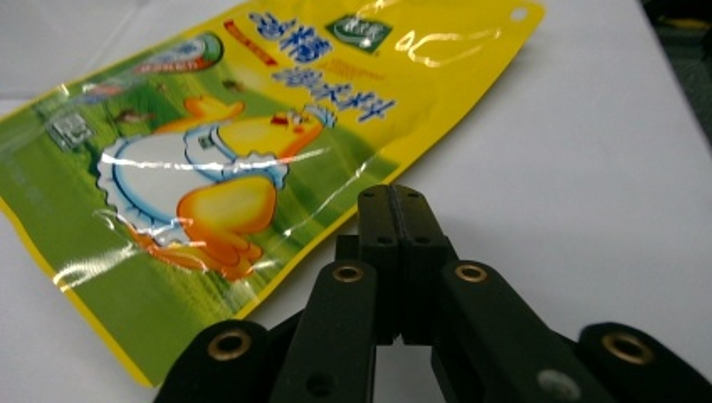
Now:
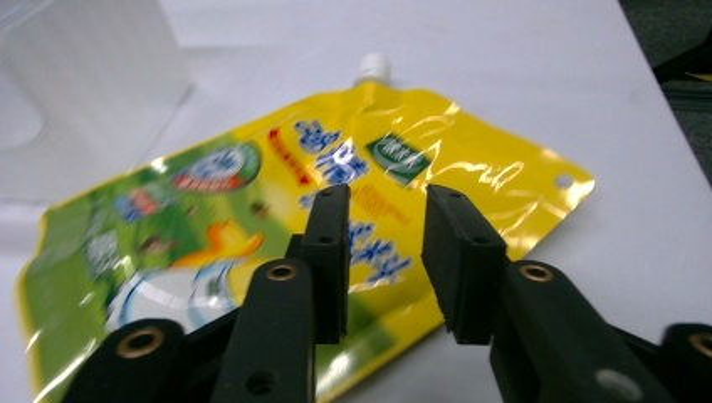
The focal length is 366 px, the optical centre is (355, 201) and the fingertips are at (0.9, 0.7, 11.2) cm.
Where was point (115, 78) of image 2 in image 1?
out of view
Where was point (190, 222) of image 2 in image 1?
[164, 96]
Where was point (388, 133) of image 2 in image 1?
[344, 13]
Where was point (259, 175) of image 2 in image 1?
[224, 57]
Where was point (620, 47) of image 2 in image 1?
out of view
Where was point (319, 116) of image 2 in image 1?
[272, 8]
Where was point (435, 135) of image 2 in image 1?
[391, 6]
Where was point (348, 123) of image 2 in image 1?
[302, 9]
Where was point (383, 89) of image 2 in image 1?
out of view
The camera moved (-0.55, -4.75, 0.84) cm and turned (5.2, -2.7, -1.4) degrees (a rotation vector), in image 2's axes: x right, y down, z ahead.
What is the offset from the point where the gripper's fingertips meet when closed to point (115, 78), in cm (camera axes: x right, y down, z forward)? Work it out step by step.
Same point in image 1: out of view, so can't triangulate
Depth ~ 20.2 cm
Right of the camera ~ -13.4 cm
Down from the camera ~ -6.9 cm
Offset = (right, down, depth) - fingertips = (-13.4, -6.9, 20.2) - (0.9, 0.7, 11.2) = (-14.3, -7.6, 9.0) cm
Is that point where the fingertips would close? no
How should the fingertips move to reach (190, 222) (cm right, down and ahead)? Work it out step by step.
Same point in image 1: (164, 96)
Lens distortion: small
With the camera's turn undone = (164, 96) rotated by (-5.2, 2.7, 1.4) degrees = (191, 129)
Parallax in y = 129 - 222 = -93 px
Pixels from centre = 129 - 201 = -72 px
Depth = (focal length * move down - pixels from centre * move ahead) / parallax = (366 * (-4.75) - (-72) * 0.84) / (-93) = (-1738.5 - (-60.48)) / (-93) = -1678.02 / (-93) = 18.0 cm
Right of the camera = (x - centre x) * depth / focal length = (190 - 355) * 18.0 / 366 = -8.1 cm
Down from the camera = (y - centre y) * depth / focal length = (222 - 201) * 18.0 / 366 = 1.0 cm
Offset = (right, down, depth) - fingertips = (-8.1, 1.0, 18.0) - (0.9, 0.7, 11.2) = (-9.0, 0.3, 6.8) cm
Is that point where the fingertips would close? no
